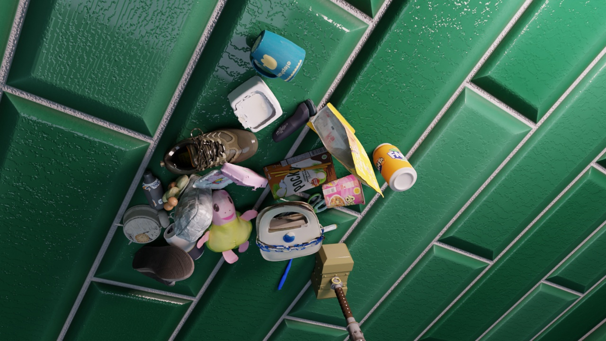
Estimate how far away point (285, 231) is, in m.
1.20
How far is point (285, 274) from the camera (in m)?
1.42
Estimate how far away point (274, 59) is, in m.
0.94
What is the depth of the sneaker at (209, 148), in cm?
102.4
